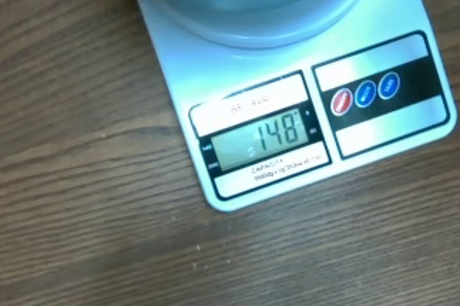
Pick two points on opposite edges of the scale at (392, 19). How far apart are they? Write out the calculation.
True size ~ 15.1 cm
Edges: (171, 97), (425, 11)
Apparent size = sqrt((425 - 171)**2 + (97 - 11)**2) = 268 px
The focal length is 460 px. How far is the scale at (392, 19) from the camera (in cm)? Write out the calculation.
Distance = focal length * true size / apparent size = 460 * 15.1 / 268 = 25.9 cm
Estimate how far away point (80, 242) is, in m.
0.275
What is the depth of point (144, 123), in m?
0.279
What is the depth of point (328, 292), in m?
0.273
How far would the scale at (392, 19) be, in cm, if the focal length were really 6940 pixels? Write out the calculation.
Distance = focal length * true size / apparent size = 6940 * 15.1 / 268 = 391.0 cm
